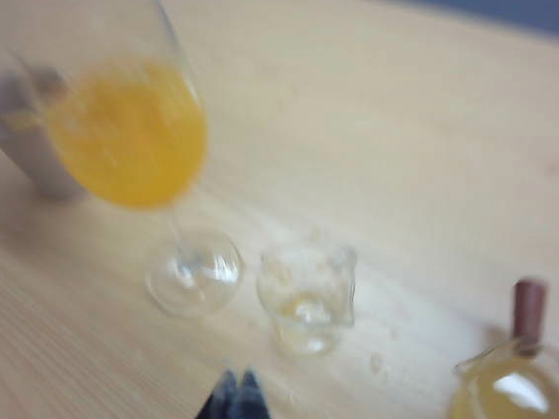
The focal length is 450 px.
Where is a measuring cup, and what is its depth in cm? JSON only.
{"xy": [306, 290], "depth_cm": 33.8}
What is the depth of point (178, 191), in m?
0.23
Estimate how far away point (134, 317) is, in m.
0.34
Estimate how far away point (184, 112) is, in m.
0.22
